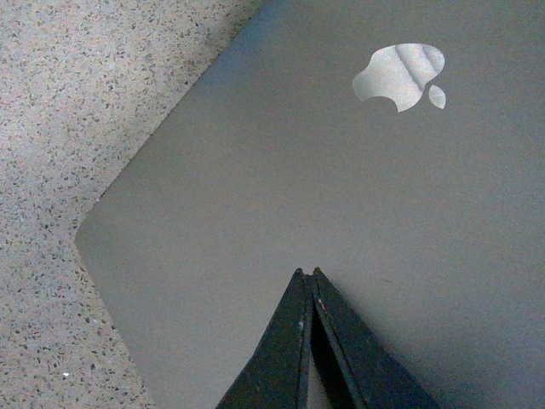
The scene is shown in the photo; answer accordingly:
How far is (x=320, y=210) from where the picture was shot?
109mm

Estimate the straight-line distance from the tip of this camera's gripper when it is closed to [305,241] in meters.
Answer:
0.013

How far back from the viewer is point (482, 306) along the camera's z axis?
8.2 cm

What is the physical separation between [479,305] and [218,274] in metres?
0.090

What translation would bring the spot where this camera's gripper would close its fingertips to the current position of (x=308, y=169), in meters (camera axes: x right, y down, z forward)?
(0.004, -0.035, 0.014)

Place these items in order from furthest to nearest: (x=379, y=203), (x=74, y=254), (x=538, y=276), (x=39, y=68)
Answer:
(x=39, y=68), (x=74, y=254), (x=379, y=203), (x=538, y=276)

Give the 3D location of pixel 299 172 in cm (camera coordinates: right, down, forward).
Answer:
(0.9, -1.3, 11.8)

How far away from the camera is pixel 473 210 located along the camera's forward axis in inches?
3.46

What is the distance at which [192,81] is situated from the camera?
0.650ft

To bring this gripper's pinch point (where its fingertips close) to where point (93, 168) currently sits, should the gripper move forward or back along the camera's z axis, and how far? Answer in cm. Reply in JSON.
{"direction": "forward", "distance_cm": 9.5}

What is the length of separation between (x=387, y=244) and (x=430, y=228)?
0.039 feet

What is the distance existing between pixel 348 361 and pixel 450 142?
6.5 centimetres

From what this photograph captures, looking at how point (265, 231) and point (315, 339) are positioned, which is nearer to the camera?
point (315, 339)

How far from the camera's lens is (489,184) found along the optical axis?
0.287 ft

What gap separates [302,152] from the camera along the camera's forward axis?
12.0cm

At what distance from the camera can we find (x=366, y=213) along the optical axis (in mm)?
101

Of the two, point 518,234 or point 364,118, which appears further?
point 364,118

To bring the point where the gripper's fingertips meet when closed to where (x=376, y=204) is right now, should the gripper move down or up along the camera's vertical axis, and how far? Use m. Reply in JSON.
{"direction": "up", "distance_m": 0.023}

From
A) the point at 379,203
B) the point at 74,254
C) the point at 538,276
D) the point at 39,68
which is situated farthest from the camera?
the point at 39,68

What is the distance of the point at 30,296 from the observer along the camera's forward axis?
0.621 ft

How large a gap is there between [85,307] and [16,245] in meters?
0.057

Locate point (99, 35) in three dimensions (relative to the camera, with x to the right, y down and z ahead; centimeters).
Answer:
(-10.8, -10.9, 21.0)

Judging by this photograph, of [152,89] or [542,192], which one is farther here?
[152,89]

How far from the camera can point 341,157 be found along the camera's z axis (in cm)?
10.9

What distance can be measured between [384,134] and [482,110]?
0.086ft

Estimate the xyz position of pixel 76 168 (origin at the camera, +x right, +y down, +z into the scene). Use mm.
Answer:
(-115, -24, 198)
